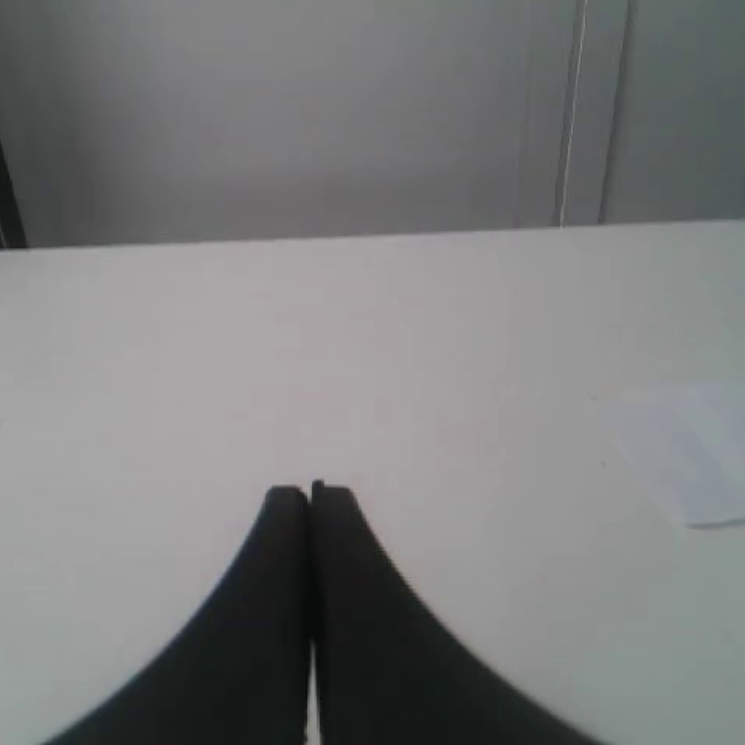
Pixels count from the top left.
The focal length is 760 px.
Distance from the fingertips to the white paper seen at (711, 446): 0.384 metres.
